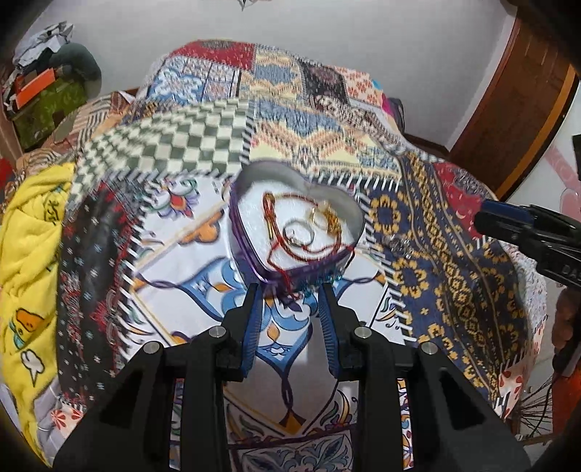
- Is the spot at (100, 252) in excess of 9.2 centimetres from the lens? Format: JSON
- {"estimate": true}
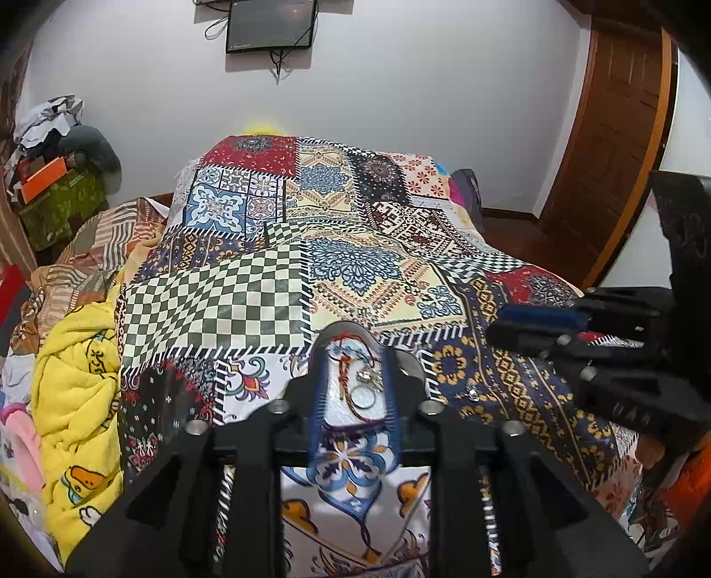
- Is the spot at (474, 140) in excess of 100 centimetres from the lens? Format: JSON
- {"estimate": true}
